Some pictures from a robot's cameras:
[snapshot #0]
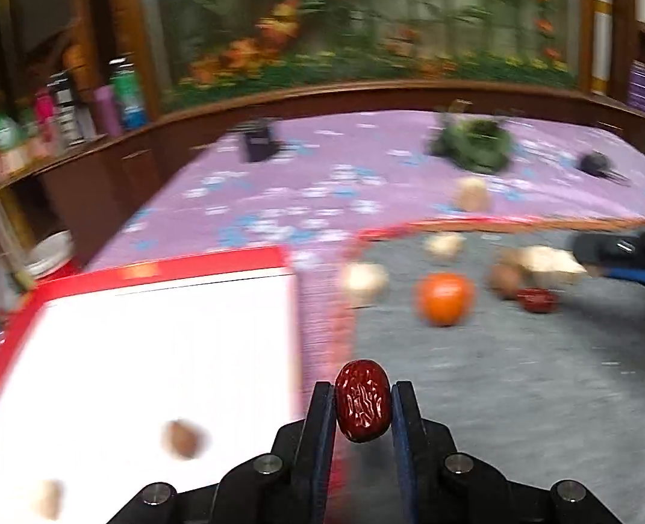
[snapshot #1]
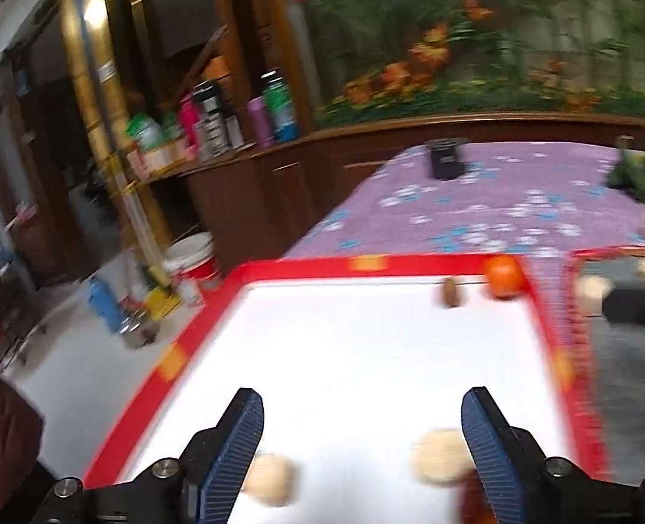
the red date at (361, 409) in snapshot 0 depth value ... 4.3 inches.
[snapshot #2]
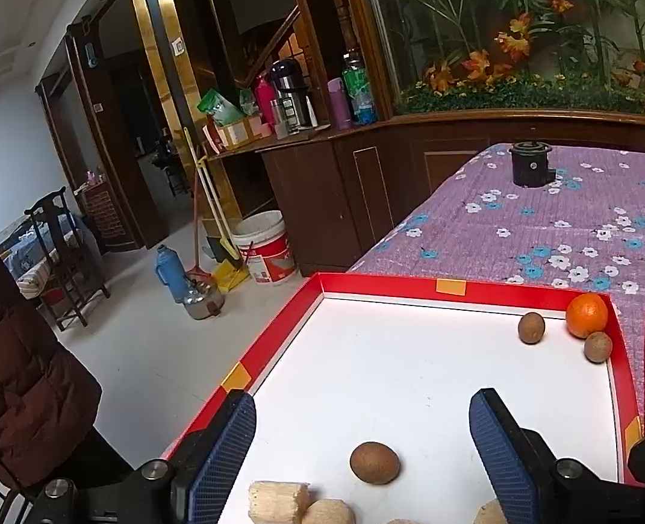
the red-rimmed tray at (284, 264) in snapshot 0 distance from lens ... 11.9 inches.
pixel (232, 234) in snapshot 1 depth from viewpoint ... 68.8 inches.
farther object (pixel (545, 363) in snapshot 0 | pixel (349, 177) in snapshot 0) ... Pixel (349, 177) in snapshot 0.
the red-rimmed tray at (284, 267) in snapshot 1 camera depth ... 13.8 inches.
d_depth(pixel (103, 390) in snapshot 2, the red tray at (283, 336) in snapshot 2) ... 53.0 inches.
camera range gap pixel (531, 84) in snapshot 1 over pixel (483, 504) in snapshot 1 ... 40.5 inches.
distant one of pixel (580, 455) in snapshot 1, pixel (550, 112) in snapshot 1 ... Pixel (550, 112) in snapshot 1.
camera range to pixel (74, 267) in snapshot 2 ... 99.4 inches.
